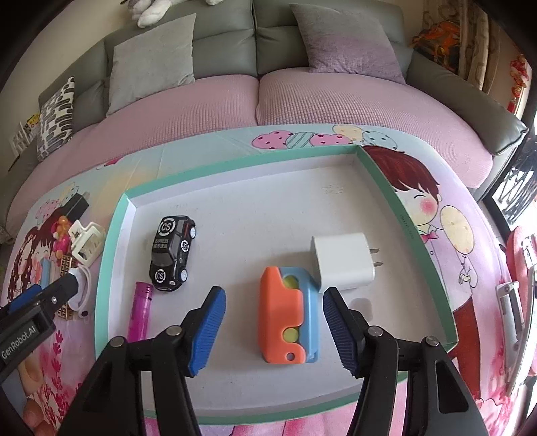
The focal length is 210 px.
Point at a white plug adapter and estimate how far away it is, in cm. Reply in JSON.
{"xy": [344, 262], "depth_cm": 14.2}
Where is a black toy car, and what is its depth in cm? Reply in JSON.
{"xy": [172, 252], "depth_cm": 15.8}
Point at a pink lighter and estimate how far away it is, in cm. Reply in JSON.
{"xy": [140, 306], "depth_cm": 14.8}
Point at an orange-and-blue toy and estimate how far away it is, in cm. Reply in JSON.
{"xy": [289, 322], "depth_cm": 12.8}
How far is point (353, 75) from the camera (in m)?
0.498
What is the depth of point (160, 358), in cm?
5.6
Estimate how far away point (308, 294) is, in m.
0.139
